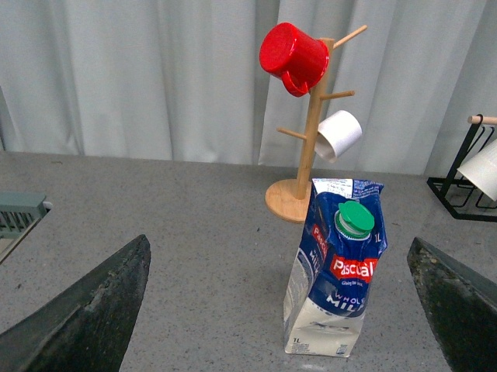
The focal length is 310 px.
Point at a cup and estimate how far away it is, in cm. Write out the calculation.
Position in the image: (293, 57)
Edges: (268, 33), (320, 79)
Apparent span = sqrt((320 - 268)^2 + (79 - 33)^2) = 69 px
Actual span ≈ 9.2 cm
Distance = focal length * actual span / apparent span = 310 * 9.2 / 69 = 41.3 cm
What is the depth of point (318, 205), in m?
0.274
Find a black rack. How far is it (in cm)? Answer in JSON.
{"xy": [474, 208], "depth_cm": 60.8}
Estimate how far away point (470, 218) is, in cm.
58.3
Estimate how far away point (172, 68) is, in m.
0.605
